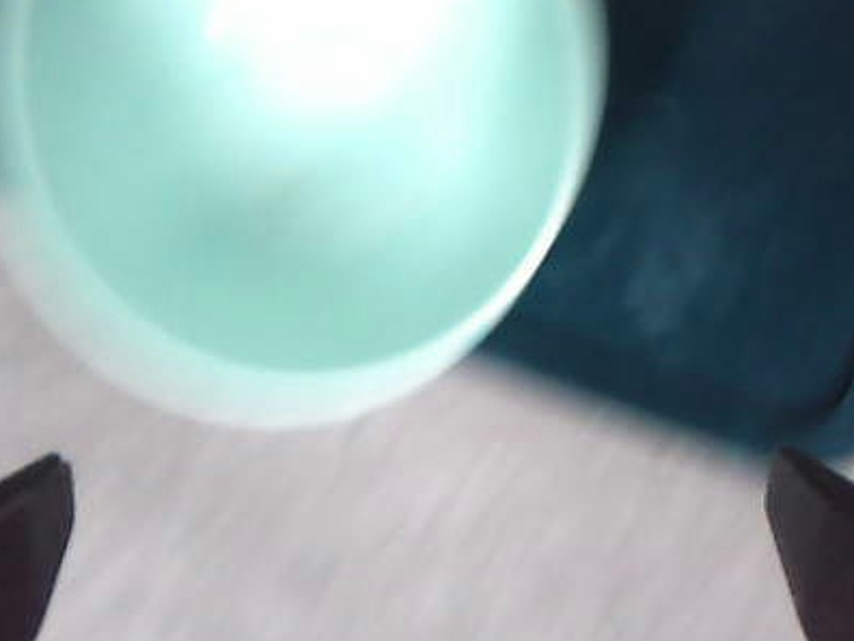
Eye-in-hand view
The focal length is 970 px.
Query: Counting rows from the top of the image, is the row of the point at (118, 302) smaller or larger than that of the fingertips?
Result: smaller
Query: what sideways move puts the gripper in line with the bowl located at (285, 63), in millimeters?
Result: left 34
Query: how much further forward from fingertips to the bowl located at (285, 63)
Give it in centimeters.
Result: 13.8
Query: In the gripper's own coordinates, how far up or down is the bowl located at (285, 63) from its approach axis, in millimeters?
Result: up 28
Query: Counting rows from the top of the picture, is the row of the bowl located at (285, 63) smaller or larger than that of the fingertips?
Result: smaller
